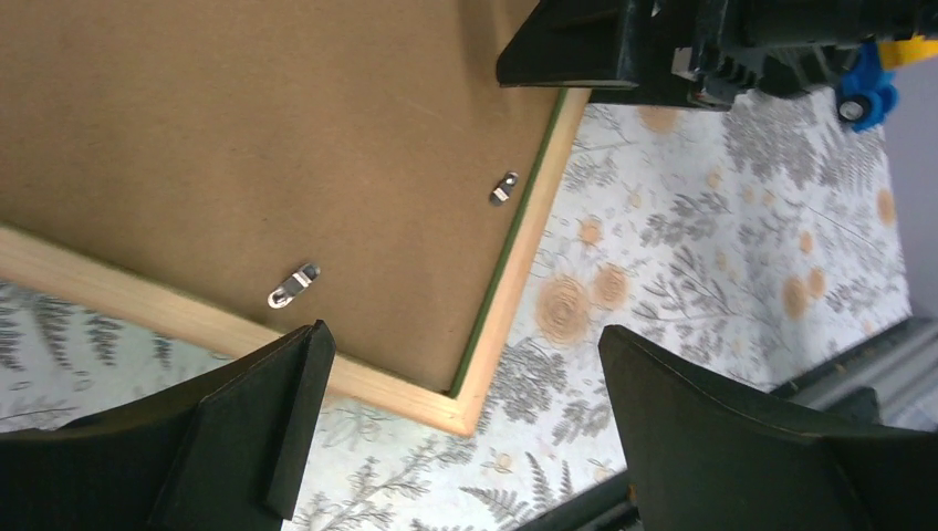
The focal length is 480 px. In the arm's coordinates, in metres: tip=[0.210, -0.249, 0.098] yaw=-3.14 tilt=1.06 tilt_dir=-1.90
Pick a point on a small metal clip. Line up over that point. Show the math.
Small metal clip: at (301, 279)
Spot straight below the gripper: (382, 325)
Error right in the picture ≈ -0.036 m
Error up in the picture ≈ 0.019 m
Picture right, in the arm's axes = (cos(yaw), sin(yaw)) = (cos(-3.14), sin(-3.14)) = (-1.000, -0.002)
Picture up, in the arm's axes = (-sin(yaw), cos(yaw)) = (0.002, -1.000)
Move = error right × picture right + error up × picture up = -0.036 × (-1.000, -0.002) + 0.019 × (0.002, -1.000) = (0.036, -0.019) m
New position = tip + move = (0.210, -0.249) + (0.036, -0.019) = (0.246, -0.268) m
Distance to move = √(0.036² + (-0.019)²) = 0.041 m
Lined up to begin with (within 0.02 m)? 0.041 ≥ 0.02, so no
